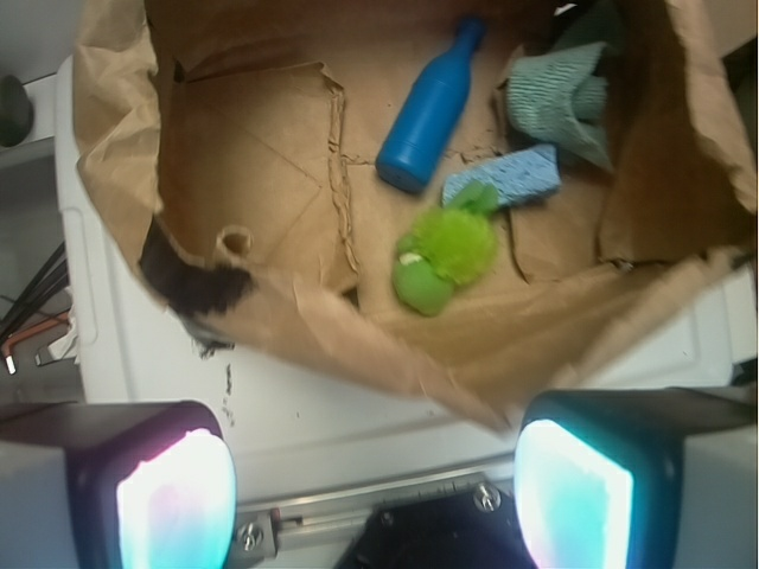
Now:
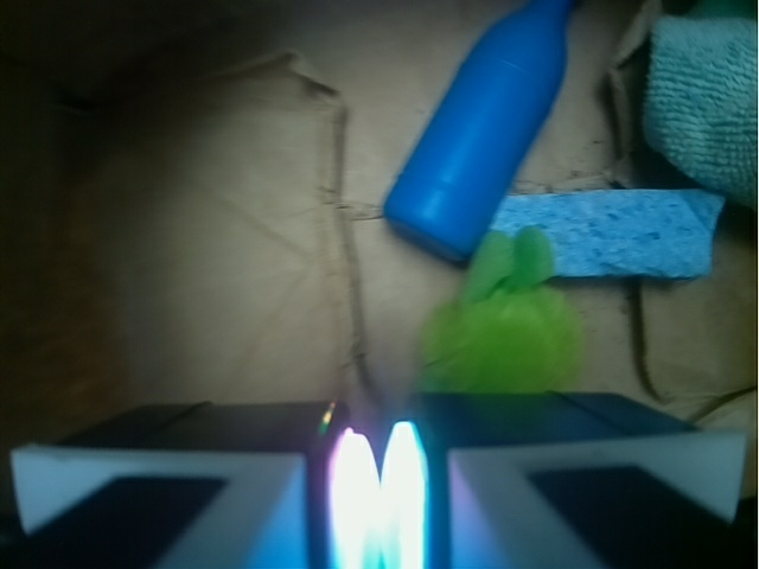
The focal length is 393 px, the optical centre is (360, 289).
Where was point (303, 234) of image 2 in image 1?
[317, 170]
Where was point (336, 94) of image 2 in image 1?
[342, 89]
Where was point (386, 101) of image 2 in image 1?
[370, 97]
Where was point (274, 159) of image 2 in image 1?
[301, 125]
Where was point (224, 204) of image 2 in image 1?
[268, 149]
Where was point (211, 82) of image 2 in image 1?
[262, 74]
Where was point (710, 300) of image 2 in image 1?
[549, 216]
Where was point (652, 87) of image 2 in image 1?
[509, 92]
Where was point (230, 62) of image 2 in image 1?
[276, 64]
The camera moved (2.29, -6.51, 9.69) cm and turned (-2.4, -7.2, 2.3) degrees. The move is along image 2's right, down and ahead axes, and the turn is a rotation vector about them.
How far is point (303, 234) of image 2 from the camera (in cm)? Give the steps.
Match in image 1: (317, 170)
Lens distortion: small
Without the rotation = (317, 170) rotated by (2.4, 7.2, -2.3) degrees = (361, 153)
Disparity in y = 153 - 234 = -81 px
Pixels from centre = 153 - 289 = -136 px
Depth = (focal length * move down - pixels from centre * move ahead) / disparity = (393 * (-6.51) - (-136) * 9.69) / (-81) = (-2558.43 - (-1317.84)) / (-81) = -1240.59 / (-81) = 15.3 cm
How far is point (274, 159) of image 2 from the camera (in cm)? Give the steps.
Match in image 1: (301, 125)
Lens distortion: small
Without the rotation = (301, 125) rotated by (2.4, 7.2, -2.3) degrees = (343, 109)
Disparity in x = 343 - 274 = 69 px
Pixels from centre = 343 - 360 = -17 px
Depth = (focal length * move right - pixels from centre * move ahead) / disparity = (393 * 2.29 - (-17) * 9.69) / 69 = (899.97 - (-164.73)) / 69 = 1064.7 / 69 = 15.4 cm
